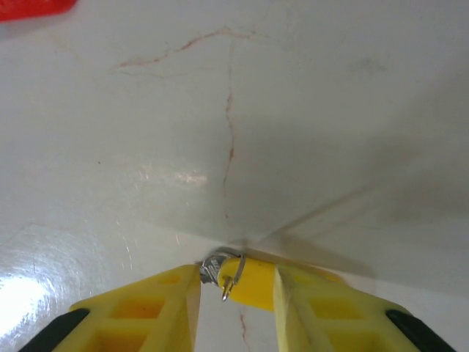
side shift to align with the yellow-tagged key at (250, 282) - right 0.005 m
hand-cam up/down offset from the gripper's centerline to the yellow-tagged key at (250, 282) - down 0.010 m
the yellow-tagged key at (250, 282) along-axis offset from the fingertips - 0.007 m
